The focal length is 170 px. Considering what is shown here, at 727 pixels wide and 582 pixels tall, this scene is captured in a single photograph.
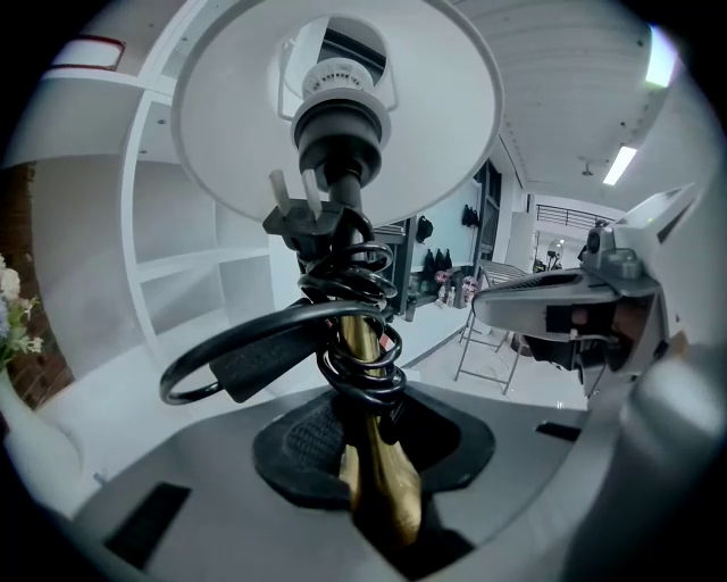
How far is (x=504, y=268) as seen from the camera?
1.37 metres

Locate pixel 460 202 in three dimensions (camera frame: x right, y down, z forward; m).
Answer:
(1.161, -1.098, 1.803)

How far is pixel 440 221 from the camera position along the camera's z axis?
1.64m

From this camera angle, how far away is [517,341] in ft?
5.21

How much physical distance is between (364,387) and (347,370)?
0.037ft

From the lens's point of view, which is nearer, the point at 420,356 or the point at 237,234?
the point at 237,234

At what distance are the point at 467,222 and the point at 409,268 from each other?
4.462ft

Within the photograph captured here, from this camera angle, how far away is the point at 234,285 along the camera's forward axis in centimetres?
40.9

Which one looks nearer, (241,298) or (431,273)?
(241,298)

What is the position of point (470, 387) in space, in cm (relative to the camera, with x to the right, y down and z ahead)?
(84.9, 76.5, 115.5)

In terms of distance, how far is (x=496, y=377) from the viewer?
1.22 metres

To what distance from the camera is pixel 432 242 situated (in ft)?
5.40

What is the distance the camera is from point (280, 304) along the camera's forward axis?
39.5 cm

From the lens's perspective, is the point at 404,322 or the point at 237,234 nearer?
the point at 237,234

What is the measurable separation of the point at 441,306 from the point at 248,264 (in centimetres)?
184.5

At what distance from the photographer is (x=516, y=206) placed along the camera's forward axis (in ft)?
7.53

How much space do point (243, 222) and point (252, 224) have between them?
0.117ft

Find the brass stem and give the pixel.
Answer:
[375, 477]
